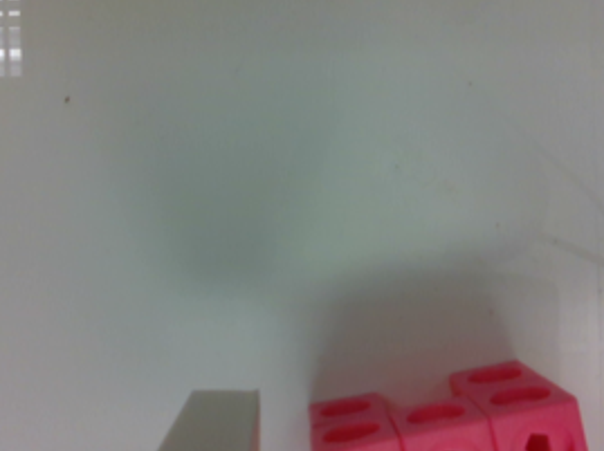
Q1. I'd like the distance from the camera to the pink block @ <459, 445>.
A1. 0.150 meters

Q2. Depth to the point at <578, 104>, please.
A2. 0.187 meters

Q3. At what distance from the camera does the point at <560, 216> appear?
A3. 0.187 meters

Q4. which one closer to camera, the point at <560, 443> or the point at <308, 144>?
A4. the point at <560, 443>

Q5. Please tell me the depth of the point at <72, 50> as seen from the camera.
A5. 0.185 meters

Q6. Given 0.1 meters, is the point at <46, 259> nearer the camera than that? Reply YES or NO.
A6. NO

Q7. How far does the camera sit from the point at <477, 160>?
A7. 0.186 meters

